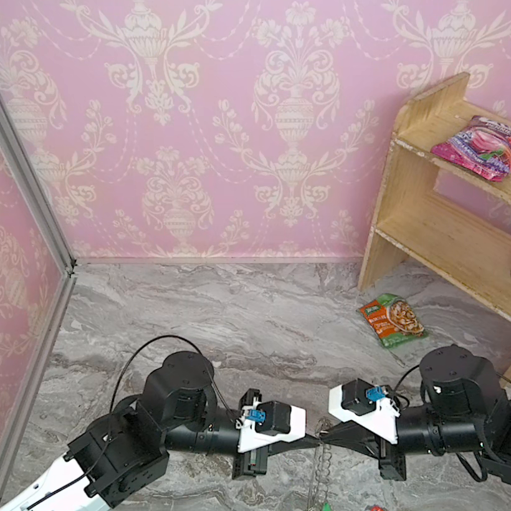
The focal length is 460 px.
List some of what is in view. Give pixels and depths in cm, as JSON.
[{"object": "pink snack bag", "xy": [488, 149], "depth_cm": 76.3}, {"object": "wooden shelf", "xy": [477, 203], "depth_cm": 108.0}, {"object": "green orange snack packet", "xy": [391, 318], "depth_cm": 109.5}]
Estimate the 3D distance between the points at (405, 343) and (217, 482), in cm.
51.9
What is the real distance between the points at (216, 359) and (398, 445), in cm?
56.7
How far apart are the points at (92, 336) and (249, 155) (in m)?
0.551
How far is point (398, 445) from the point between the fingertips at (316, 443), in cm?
10.3
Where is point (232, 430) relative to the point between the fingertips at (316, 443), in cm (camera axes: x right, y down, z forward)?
-10.3, -3.0, -5.0
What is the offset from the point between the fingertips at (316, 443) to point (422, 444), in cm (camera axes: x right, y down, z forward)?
11.5, -1.6, -5.9
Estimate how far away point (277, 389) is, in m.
0.993
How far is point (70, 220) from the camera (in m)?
1.183
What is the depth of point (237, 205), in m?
1.140
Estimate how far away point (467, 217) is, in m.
1.030
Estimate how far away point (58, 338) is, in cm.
109.1
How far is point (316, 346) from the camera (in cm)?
106.2
